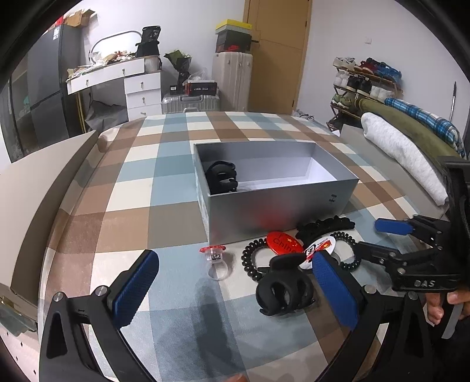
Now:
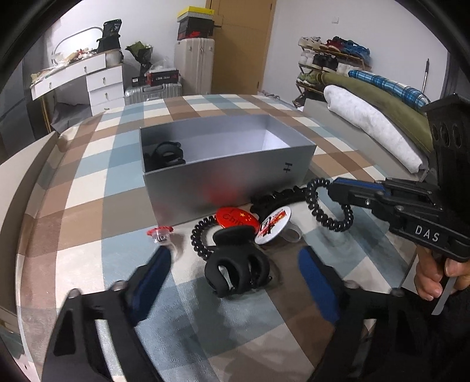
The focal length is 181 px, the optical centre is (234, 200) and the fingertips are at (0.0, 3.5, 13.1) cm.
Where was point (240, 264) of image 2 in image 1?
[291, 288]
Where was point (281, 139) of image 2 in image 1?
[326, 169]
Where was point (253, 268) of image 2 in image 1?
[300, 291]
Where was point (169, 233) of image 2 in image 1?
[222, 252]
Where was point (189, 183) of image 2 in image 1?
[245, 208]
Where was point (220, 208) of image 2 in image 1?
[269, 232]
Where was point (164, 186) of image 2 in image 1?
[223, 208]
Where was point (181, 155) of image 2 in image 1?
[234, 176]
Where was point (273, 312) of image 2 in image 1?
[309, 331]
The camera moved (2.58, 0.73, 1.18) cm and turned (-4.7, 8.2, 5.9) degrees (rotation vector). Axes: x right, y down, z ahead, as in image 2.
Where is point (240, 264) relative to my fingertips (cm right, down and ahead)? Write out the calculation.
Match in image 1: (291, 288)
Lens distortion: too large to triangulate
Depth: about 11.3 cm
Right of the camera: about 0.3 cm
Down from the camera: about 4.2 cm
From the fingertips = (right, down, depth) - fingertips = (0.3, 4.2, 11.3) - (0.0, 3.5, 13.1) = (0.3, 0.7, -1.8) cm
Between the fingers? yes
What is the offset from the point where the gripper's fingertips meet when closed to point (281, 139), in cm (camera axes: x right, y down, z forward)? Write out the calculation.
Match in image 1: (326, 169)
Lens distortion: too large to triangulate
Depth: about 23.1 cm
Right of the camera: about 6.3 cm
Down from the camera: about -8.3 cm
From the fingertips = (right, down, depth) - fingertips = (6.3, -8.3, 23.1) - (0.0, 3.5, 13.1) = (6.3, -11.8, 10.0) cm
Between the fingers? no
